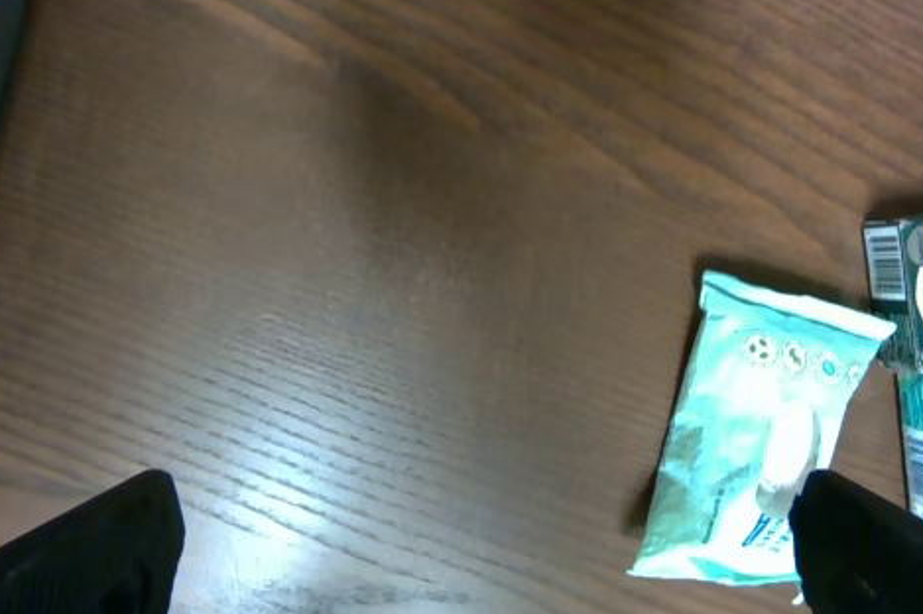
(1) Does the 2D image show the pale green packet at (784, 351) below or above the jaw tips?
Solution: Above
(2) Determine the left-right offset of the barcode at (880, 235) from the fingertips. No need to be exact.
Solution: Right by 0.17 meters
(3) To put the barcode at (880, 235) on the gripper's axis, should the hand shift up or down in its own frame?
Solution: Down
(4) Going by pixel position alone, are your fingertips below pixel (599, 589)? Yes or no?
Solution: No
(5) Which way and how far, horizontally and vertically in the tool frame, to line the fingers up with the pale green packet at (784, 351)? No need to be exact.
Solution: Right by 0.12 meters, then down by 0.06 meters
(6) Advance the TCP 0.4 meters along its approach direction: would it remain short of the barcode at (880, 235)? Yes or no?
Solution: No
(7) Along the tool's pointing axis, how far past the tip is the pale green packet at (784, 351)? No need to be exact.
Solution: 0.14 meters
